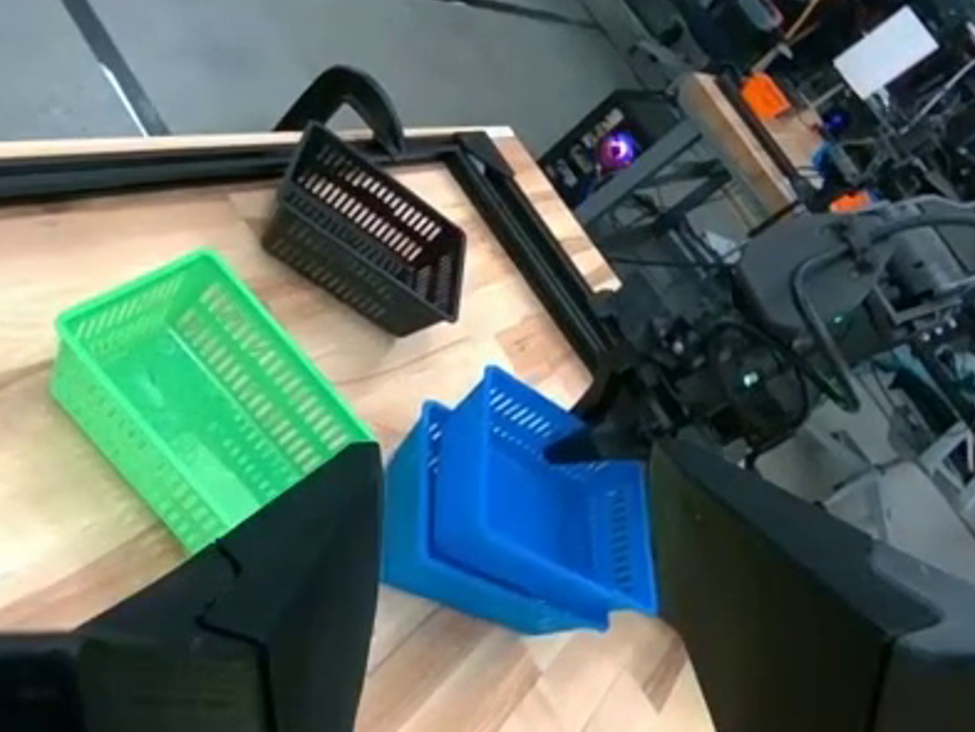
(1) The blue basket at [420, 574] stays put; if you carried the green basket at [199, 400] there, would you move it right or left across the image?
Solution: right
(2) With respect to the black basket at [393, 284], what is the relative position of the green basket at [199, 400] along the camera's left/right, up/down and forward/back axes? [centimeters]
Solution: 10.5 left, 7.5 down and 11.3 back
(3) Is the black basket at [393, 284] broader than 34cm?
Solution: No.
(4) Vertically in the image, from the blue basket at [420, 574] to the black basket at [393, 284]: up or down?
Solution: up
